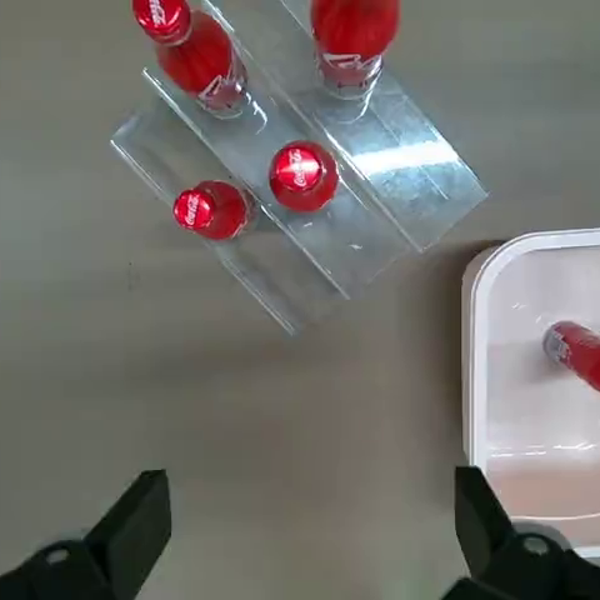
Along the gripper's forward direction, how far do the fingertips have left to the red Coca-Cola bottle @ <354, 30>, in metres? Reply in plain English.
Something like 0.130m.

side-to-side offset of the red Coca-Cola bottle @ <354, 30> from fingertips
(in metres) Reply in plain English.
0.014m to the right or so.

Determine the vertical component, in the gripper camera image, of the red Coca-Cola bottle @ <354, 30>'s offset from the gripper's pointing line. (in metres) Reply in plain English.
Estimate: 0.189m up.

